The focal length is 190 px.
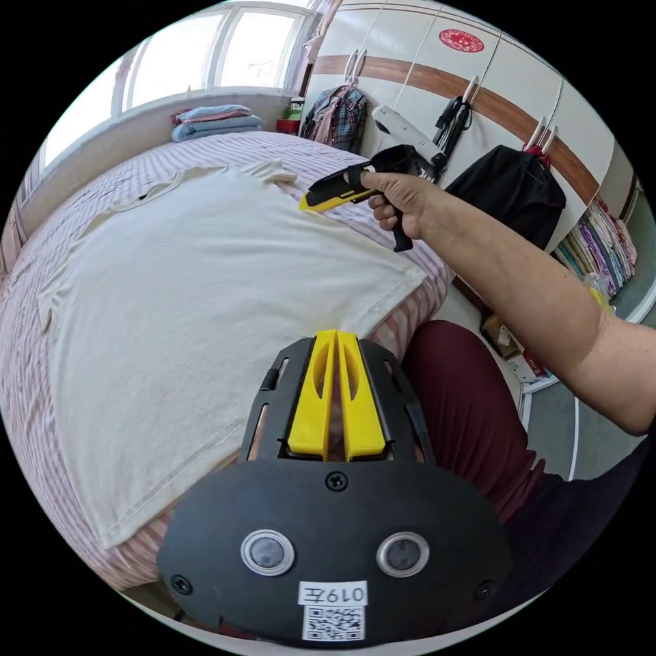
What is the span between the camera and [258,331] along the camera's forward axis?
0.23 meters

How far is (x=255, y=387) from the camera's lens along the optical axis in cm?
20.1

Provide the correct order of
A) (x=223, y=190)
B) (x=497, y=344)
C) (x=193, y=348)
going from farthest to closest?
(x=497, y=344)
(x=223, y=190)
(x=193, y=348)

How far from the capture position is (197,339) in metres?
0.21

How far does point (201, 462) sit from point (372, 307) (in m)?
0.30

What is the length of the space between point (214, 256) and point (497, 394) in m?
0.56

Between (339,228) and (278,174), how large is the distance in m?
0.34

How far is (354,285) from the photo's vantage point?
30.7 centimetres

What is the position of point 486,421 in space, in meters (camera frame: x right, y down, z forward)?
(0.273, 0.156, 0.249)

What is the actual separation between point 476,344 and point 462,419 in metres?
0.14

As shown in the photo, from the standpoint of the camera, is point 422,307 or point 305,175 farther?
point 305,175

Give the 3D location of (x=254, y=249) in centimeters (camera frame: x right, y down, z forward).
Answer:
(-13.6, -14.8, 31.0)

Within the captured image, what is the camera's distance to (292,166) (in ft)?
1.98

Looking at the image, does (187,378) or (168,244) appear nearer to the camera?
(187,378)

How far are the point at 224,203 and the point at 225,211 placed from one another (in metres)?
0.05

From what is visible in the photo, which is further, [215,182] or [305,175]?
[305,175]

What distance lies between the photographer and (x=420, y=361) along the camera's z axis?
0.35 m

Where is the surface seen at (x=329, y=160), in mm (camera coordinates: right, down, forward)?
(-8, -843, 728)

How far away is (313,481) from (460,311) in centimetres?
215.6

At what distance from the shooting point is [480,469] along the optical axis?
0.22 m

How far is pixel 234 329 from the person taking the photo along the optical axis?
0.23 metres

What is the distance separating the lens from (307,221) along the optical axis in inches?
15.19

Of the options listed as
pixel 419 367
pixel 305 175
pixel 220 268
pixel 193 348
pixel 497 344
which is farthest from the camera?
pixel 497 344
